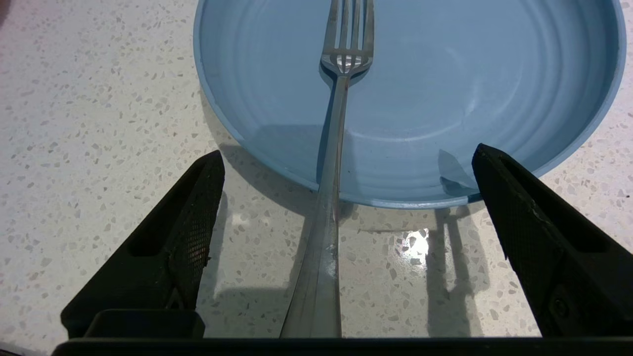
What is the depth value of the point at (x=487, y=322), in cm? Along the camera's viewing axis, the point at (x=487, y=322) is 12.7 centimeters out.
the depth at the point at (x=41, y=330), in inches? The camera is separated from the point at (x=41, y=330) by 5.6 inches.
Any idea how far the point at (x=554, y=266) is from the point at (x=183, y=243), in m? The straight-line distance between the point at (x=554, y=266) and the point at (x=183, y=243) is 0.101 meters.
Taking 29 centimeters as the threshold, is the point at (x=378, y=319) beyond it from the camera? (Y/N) N.
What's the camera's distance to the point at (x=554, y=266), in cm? Looking through the camera, the point at (x=554, y=266) is about 8.4 centimeters away.
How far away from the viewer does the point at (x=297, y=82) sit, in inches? The point at (x=297, y=82) has a depth from the camera of 6.4 inches.
